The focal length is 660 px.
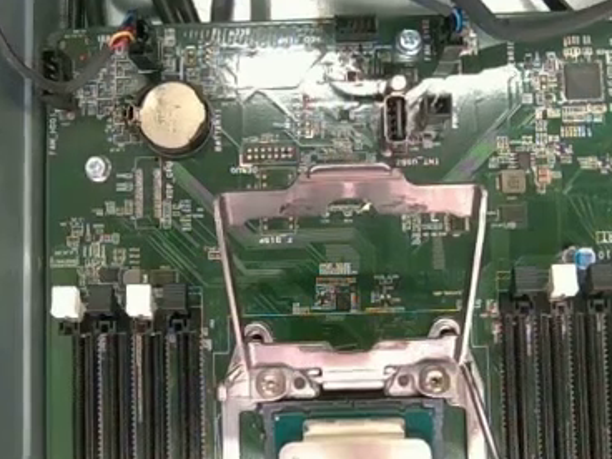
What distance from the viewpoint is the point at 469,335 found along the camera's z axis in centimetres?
19.0

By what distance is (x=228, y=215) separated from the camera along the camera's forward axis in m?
0.192

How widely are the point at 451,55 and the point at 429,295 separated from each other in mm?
71

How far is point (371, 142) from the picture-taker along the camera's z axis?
7.77 inches

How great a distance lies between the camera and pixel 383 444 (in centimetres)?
18.0

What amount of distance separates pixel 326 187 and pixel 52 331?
0.296 feet

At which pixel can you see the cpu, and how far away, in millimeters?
(351, 448), 180 millimeters

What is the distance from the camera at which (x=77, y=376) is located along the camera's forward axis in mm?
191

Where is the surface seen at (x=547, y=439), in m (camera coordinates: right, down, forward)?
(0.069, 0.060, 0.184)

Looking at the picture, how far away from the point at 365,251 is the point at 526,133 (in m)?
0.060

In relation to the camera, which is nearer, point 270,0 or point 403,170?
point 403,170

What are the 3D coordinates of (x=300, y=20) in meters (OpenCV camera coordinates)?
(-0.002, -0.063, 0.202)

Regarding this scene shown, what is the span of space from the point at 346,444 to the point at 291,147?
0.087m

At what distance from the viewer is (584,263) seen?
183 mm

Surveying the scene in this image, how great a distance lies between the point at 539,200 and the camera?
0.193m

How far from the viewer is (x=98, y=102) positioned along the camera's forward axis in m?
0.203

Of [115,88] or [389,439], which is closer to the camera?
[389,439]

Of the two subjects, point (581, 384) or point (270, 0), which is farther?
point (270, 0)
